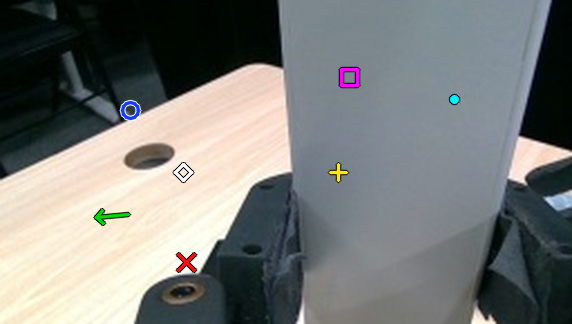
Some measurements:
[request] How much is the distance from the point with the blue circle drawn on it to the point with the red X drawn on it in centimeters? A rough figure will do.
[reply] ~175cm.
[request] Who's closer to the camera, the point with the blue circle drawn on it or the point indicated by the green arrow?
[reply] The point indicated by the green arrow.
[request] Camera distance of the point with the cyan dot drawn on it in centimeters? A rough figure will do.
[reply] ~8cm.
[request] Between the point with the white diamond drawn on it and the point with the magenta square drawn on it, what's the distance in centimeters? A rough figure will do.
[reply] ~42cm.
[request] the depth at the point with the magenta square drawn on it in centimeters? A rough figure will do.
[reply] ~8cm.
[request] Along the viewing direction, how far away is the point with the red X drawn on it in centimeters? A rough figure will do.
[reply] ~38cm.
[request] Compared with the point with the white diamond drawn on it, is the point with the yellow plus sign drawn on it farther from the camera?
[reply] No.
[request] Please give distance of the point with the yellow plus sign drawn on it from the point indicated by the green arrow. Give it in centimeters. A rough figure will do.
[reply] ~39cm.
